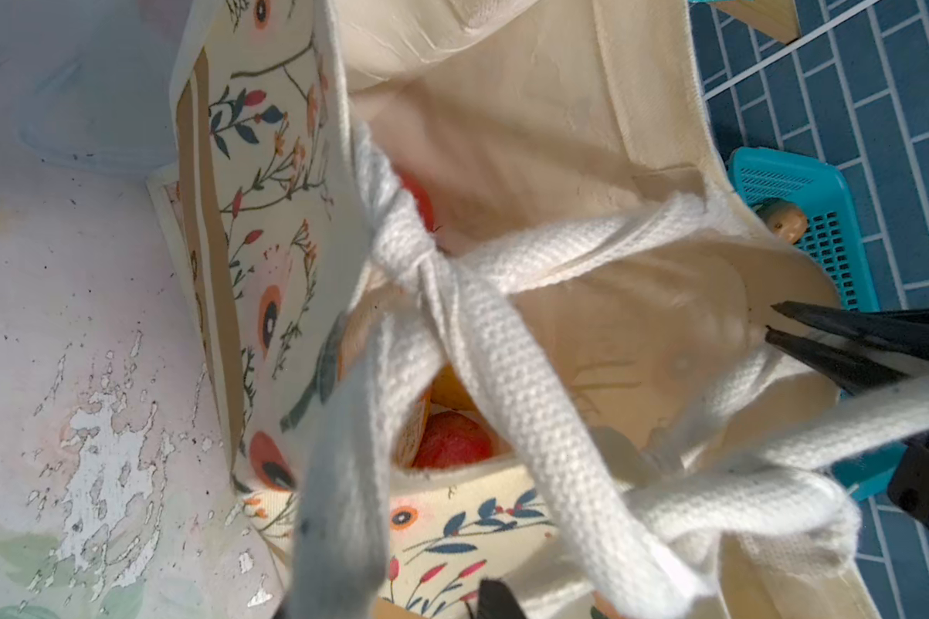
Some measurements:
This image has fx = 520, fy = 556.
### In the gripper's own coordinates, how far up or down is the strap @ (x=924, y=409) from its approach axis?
up by 0.6 cm

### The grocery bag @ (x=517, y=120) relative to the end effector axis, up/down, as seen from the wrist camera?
up by 4.9 cm

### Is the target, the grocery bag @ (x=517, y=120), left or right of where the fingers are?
right

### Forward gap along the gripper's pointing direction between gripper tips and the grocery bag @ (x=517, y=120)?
20.5 cm

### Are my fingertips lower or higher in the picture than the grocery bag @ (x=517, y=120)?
lower

